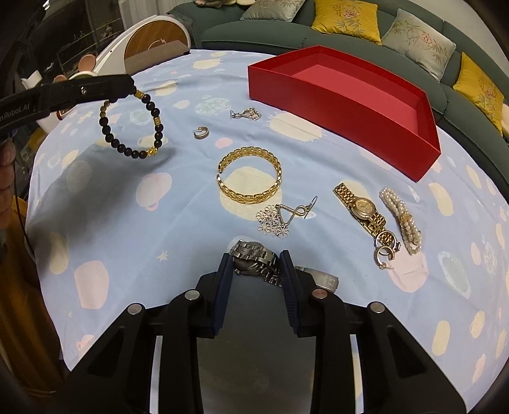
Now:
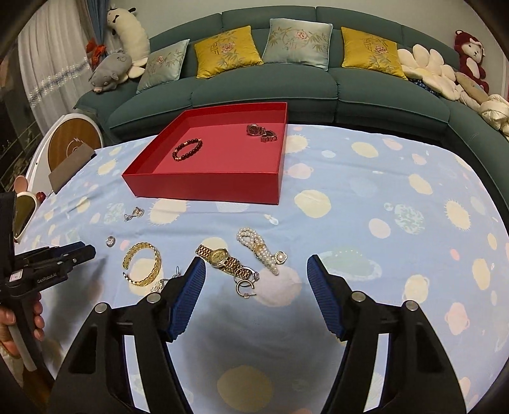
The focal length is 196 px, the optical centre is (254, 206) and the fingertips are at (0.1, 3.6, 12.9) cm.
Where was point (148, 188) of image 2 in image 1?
[272, 94]
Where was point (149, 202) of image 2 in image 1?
[269, 109]
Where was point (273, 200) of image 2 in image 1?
[416, 176]
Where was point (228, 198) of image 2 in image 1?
[373, 149]
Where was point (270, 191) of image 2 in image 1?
[421, 166]
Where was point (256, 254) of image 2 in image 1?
[403, 223]
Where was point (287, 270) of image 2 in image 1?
[420, 254]
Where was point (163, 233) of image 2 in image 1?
[290, 148]
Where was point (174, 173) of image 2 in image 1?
[324, 88]
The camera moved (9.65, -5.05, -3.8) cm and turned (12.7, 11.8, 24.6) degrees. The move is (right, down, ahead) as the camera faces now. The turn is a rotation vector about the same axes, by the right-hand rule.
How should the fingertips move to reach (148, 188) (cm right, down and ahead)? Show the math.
Same point in image 1: (272, 94)
Lens distortion: too large to triangulate
Depth by eye ~ 26.3 cm
Right of the camera ~ -16.0 cm
Down from the camera ~ -2.8 cm
Offset = (right, down, depth) - fingertips = (-16.0, -2.8, 26.3) - (0.1, 3.6, 12.9) = (-16.1, -6.4, 13.4) cm
Between the fingers? no
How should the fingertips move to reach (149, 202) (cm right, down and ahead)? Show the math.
Same point in image 1: (269, 109)
Lens distortion: too large to triangulate
Depth by eye ~ 27.7 cm
Right of the camera ~ -16.6 cm
Down from the camera ~ -0.7 cm
Offset = (right, down, depth) - fingertips = (-16.6, -0.7, 27.7) - (0.1, 3.6, 12.9) = (-16.7, -4.3, 14.8) cm
Between the fingers? no
